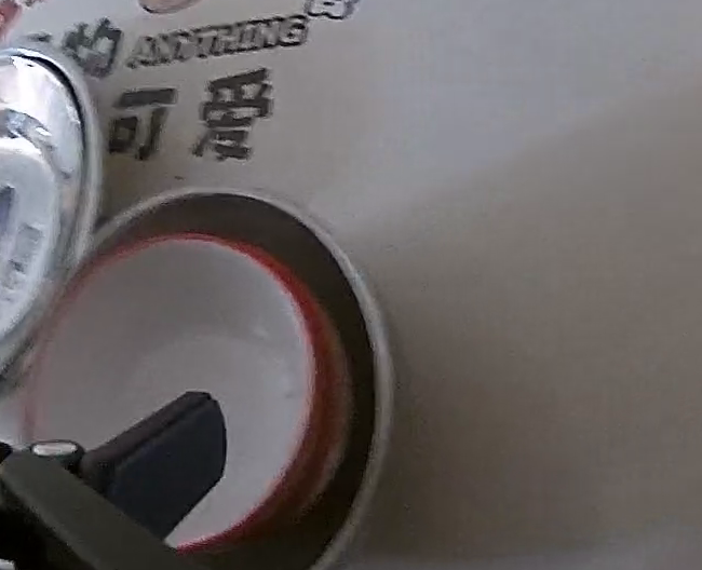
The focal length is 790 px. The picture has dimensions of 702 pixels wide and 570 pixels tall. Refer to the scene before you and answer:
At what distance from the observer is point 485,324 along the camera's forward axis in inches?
9.52

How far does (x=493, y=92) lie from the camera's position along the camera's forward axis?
0.263 metres

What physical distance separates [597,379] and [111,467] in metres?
0.160

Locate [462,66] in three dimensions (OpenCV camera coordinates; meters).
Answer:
(0.038, -0.076, 0.271)

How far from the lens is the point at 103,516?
7.9 centimetres

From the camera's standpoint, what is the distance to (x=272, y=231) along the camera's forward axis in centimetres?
21.8

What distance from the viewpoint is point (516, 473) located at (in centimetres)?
22.6

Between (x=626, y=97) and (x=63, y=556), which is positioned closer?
(x=63, y=556)

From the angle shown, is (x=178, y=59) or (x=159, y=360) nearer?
(x=159, y=360)

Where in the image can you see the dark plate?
[365, 311]

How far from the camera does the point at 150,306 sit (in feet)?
0.762

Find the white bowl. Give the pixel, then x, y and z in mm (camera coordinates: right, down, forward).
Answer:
(191, 367), at (-47, 24, 232)

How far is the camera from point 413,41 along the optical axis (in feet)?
0.926

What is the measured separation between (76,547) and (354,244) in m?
0.201

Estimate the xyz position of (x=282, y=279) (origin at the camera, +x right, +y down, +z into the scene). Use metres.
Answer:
(-0.018, -0.001, 0.209)

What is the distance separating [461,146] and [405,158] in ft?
0.065

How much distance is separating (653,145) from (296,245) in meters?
0.116

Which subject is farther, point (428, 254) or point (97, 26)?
point (97, 26)

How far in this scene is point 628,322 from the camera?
0.225m
